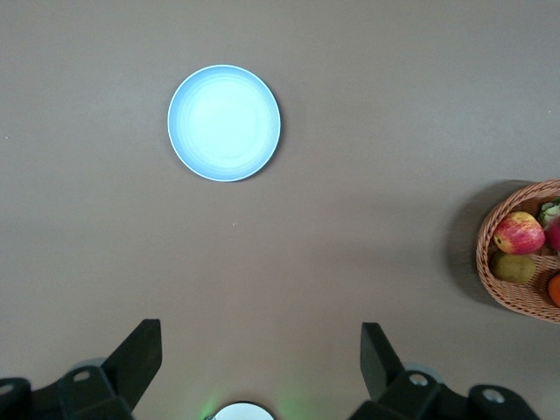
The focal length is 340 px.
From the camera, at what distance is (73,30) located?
0.593 metres

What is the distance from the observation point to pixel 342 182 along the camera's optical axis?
63.0cm

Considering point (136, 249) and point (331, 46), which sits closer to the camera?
point (331, 46)

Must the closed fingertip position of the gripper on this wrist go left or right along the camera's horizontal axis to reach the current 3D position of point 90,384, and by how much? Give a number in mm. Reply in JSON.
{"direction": "left", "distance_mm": 47}

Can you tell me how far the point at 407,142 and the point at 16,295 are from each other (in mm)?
829

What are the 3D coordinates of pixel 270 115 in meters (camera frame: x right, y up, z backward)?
(-0.021, 0.174, -0.597)

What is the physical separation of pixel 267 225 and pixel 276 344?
249 millimetres

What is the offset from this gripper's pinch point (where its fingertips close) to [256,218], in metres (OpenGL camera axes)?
(-0.039, 0.054, -0.481)

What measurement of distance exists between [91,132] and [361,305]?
612mm

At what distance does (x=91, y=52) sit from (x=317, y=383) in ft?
2.532

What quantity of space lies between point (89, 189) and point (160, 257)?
18.6cm

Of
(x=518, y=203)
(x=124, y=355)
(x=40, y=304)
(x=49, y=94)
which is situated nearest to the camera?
(x=124, y=355)

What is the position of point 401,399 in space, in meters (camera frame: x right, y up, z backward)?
(0.033, -0.052, -0.095)

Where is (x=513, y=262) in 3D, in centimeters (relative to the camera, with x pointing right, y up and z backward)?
(40.3, -8.4, -58.7)

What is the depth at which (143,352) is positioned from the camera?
13.2cm

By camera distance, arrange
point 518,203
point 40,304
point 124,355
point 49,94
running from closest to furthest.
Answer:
point 124,355, point 518,203, point 49,94, point 40,304

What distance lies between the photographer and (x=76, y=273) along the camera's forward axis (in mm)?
675

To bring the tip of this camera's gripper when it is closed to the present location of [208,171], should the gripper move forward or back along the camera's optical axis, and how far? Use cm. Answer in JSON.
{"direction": "forward", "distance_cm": 45.1}

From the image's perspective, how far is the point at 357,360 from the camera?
2.273ft

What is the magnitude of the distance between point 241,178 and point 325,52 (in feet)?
0.869

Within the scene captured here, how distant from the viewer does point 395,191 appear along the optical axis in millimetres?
630

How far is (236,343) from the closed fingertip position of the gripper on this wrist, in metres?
0.573

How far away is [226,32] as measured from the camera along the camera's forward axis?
58.8cm

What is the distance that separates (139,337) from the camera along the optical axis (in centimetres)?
13.1

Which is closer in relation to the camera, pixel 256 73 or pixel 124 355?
pixel 124 355

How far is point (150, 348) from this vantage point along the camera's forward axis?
13.9 cm

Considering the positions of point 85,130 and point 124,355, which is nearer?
point 124,355
